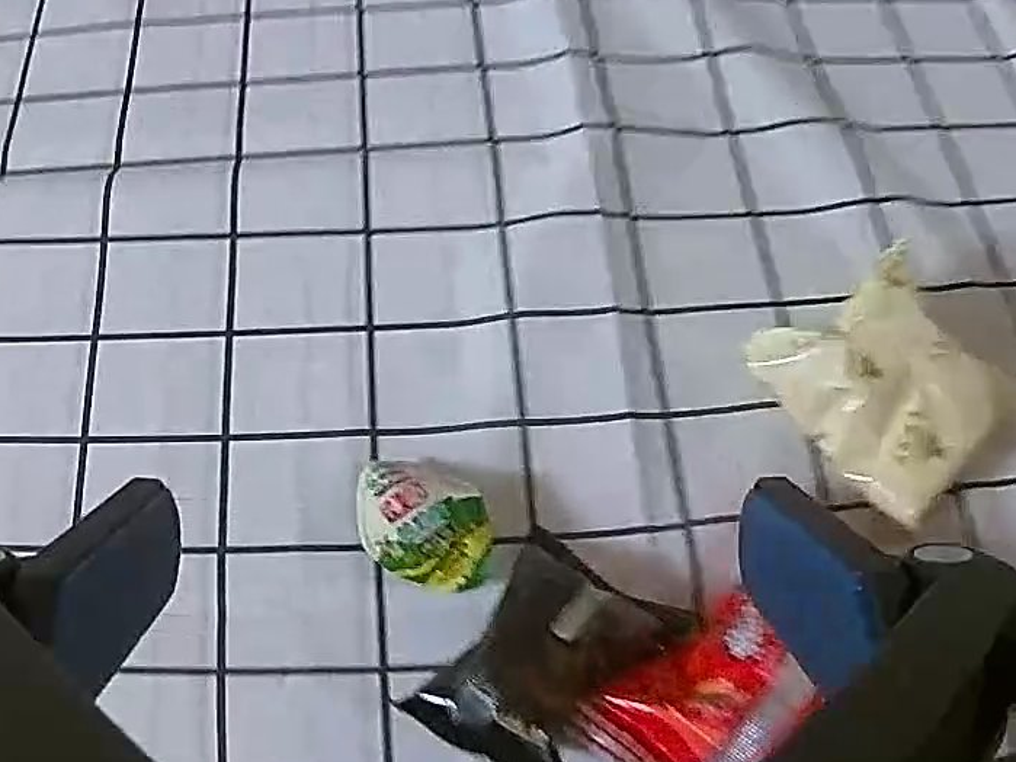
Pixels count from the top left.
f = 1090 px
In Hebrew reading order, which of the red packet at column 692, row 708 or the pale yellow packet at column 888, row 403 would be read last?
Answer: the red packet
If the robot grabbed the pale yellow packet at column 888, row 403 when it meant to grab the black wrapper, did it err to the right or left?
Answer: right
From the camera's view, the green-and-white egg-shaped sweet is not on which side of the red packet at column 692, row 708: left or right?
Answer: right
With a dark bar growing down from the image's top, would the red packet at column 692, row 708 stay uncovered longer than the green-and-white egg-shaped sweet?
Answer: yes
